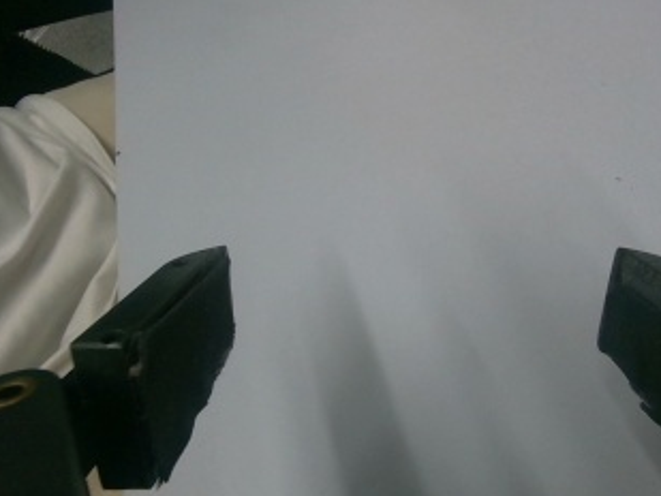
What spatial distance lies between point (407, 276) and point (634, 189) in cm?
8.9

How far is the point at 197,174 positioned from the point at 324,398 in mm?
116

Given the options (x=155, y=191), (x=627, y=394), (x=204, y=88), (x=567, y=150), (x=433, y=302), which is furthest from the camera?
(x=204, y=88)

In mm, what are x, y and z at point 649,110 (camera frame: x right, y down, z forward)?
(130, -56, 178)

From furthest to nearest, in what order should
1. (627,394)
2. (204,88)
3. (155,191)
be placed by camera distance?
(204,88), (155,191), (627,394)

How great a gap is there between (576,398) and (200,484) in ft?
0.37

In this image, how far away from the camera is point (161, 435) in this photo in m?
0.07

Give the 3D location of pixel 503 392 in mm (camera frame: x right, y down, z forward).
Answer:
(51, 43, 133)

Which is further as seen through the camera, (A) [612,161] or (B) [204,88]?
(B) [204,88]

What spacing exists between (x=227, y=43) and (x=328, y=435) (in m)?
0.21

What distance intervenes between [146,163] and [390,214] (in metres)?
0.12

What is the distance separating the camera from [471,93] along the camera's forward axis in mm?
203

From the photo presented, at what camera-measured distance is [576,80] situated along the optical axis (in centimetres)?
19.5

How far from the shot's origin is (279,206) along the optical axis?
0.19 metres

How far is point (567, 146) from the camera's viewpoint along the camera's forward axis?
17.6cm

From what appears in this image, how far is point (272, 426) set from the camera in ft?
0.47

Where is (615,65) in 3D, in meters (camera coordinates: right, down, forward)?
(0.126, -0.081, 0.195)

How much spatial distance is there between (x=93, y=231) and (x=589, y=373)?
247 mm

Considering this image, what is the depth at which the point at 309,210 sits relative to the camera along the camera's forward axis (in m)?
0.18

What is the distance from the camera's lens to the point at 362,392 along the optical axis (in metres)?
0.14

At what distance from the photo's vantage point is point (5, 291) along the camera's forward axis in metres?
0.23

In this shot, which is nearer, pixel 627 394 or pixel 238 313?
pixel 627 394

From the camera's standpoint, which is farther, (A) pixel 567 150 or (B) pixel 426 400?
(A) pixel 567 150
